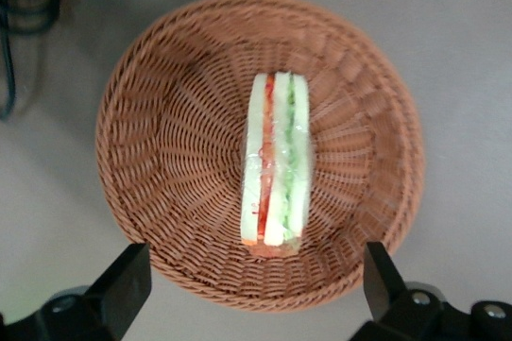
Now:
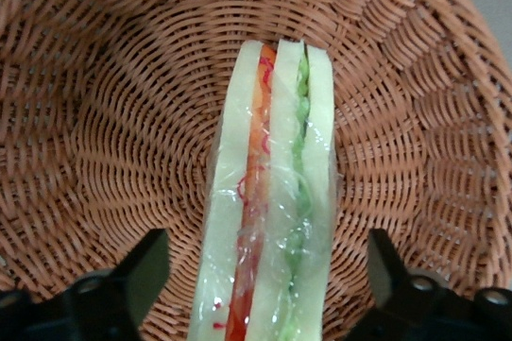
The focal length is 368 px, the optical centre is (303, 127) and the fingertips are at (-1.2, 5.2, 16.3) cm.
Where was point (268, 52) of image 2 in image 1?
[270, 80]
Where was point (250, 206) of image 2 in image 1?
[265, 161]
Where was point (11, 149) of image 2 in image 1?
[127, 148]
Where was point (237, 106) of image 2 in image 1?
[255, 112]
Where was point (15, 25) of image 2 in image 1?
[131, 78]
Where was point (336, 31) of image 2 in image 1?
[310, 62]
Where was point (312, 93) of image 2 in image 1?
[295, 102]
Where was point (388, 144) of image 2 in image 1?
[347, 127]
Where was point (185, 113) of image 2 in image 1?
[224, 119]
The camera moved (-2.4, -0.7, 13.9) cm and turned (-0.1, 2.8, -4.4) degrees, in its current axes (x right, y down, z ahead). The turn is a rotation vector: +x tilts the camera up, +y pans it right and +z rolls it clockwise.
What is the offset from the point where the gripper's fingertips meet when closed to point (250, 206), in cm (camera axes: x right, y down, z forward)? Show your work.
In image 1: (265, 161)
Lens distortion: small
With the camera's turn undone = (265, 161) rotated by (0.1, -2.8, 4.4) degrees = (244, 157)
Disparity in y = 157 − 206 = -49 px
Pixels from centre = 157 − 127 = 30 px
Depth = (focal length × move down − pixels from centre × move ahead) ÷ disparity = (368 × (-0.7) − 30 × 13.9) ÷ (-49) = (-257.6 − 417) ÷ (-49) = -674.6 ÷ (-49) = 13.8 cm
Right of the camera = (x − centre x) × depth ÷ focal length = (250 − 303) × 13.8 ÷ 368 = -2.0 cm
Down from the camera = (y − centre y) × depth ÷ focal length = (206 − 127) × 13.8 ÷ 368 = 3.0 cm
From the fingertips = (right, down, depth) − fingertips = (-2.0, 3.0, 13.8) − (-1.2, 5.2, 16.3) = (-0.8, -2.2, -2.5) cm
If I closed now, would that point be between the fingertips? no
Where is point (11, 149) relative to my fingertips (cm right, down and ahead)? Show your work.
In image 1: (127, 148)
Lens distortion: small
With the camera's turn undone = (127, 148) rotated by (0.1, -2.8, 4.4) degrees = (103, 133)
Disparity in x = 103 − 11 = 92 px
Pixels from centre = 103 − 303 = -200 px
Depth = (focal length × move right − pixels from centre × move ahead) ÷ disparity = (368 × (-2.4) − (-200) × 13.9) ÷ 92 = (-883.2 − (-2780)) ÷ 92 = 1896.8 ÷ 92 = 20.6 cm
Right of the camera ≈ -16.5 cm
Down from the camera ≈ 1.2 cm
From the fingertips = (right, down, depth) − fingertips = (-16.5, 1.2, 20.6) − (-1.2, 5.2, 16.3) = (-15.3, -4.0, 4.3) cm
If I closed now, would that point be between the fingertips? no
